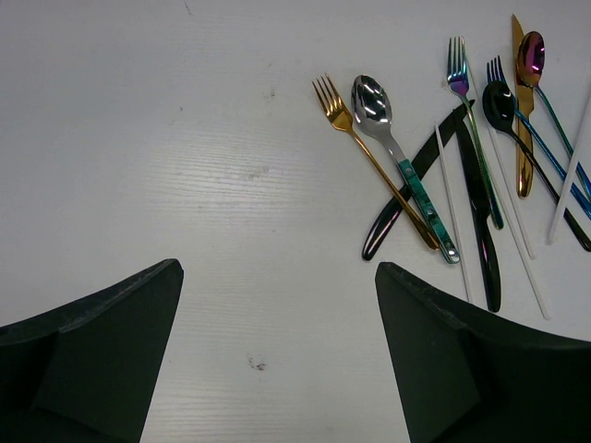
Distance of the surface at (108, 185) from the lens? (in centimeters) No need to be exact. Leave out the unit.
35
How far into the scene is the surface at (57, 89), counting from the camera? (in centimeters) No need to be exact. Leave out the unit.
36
I need the actual distance from the surface at (185, 120) to the silver spoon seen at (374, 102), not the on-screen one. (in centimeters) No need to be exact. Leave out the unit.
19
Say the depth of the black knife seen at (428, 157). (in centimeters) No need to be exact. Leave out the unit.
38
Can you tell if the silver spoon seen at (374, 102) is more than 60 cm away from the camera? Yes or no?
No
Estimate the camera's range to the surface at (310, 121). (in centimeters) No need to be exact. Leave out the unit.
37
How far does the gold fork seen at (369, 157) lie from the point of view of this shot? (in centimeters) No need to be exact. Leave out the unit.
37
What is the distance between the camera and the surface at (443, 161)? (in centimeters) No need to be exact. Leave out the unit.
38
